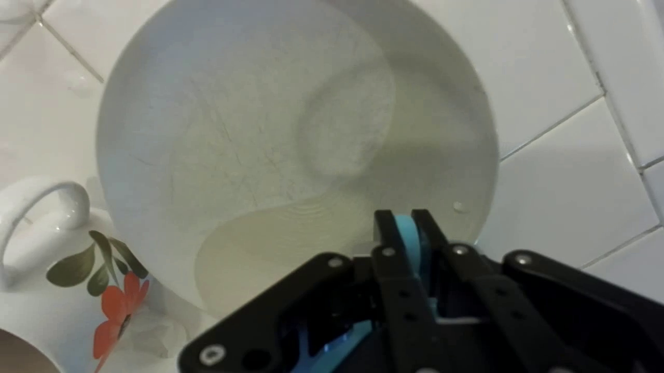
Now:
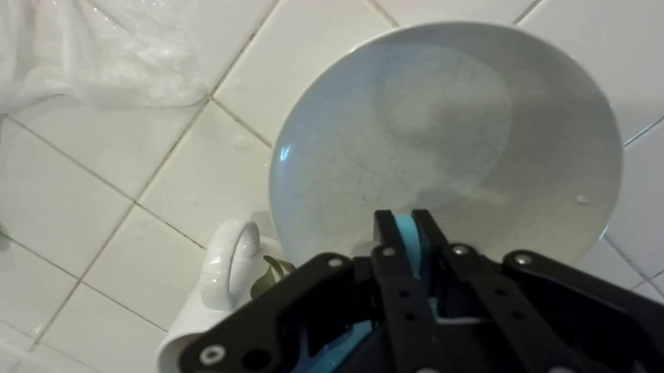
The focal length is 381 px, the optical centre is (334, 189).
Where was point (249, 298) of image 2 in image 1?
[43, 278]
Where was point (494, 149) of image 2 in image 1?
[375, 140]
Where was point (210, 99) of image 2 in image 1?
[38, 20]
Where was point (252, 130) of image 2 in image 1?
[93, 70]
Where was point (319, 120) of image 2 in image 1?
[172, 68]
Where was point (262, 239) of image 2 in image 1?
[93, 210]
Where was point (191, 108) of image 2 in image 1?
[9, 25]
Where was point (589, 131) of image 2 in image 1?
[468, 130]
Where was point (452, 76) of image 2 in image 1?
[333, 44]
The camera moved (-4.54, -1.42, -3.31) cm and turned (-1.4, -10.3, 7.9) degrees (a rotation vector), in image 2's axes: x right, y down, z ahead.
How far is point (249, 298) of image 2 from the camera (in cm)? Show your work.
Match in image 1: (43, 278)
Lens distortion: small
Without the rotation = (43, 278) rotated by (1.4, 10.3, -7.9) degrees = (153, 290)
Parallax in x = 153 − 249 = -96 px
Pixels from centre = 153 − 334 = -181 px
Depth = (focal length × move right − pixels from centre × move ahead) / parallax = (381 × (-4.54) − (-181) × (-3.31)) / (-96) = (-1729.74 − 599.11) / (-96) = -2328.85 / (-96) = 24.3 cm
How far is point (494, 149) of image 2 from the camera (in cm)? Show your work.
Match in image 1: (375, 140)
Lens distortion: small
Without the rotation = (375, 140) rotated by (1.4, 10.3, -7.9) degrees = (438, 118)
Parallax in x = 438 − 494 = -56 px
Pixels from centre = 438 − 334 = 104 px
Depth = (focal length × move right − pixels from centre × move ahead) / parallax = (381 × (-4.54) − 104 × (-3.31)) / (-56) = (-1729.74 − (-344.24)) / (-56) = -1385.5 / (-56) = 24.7 cm
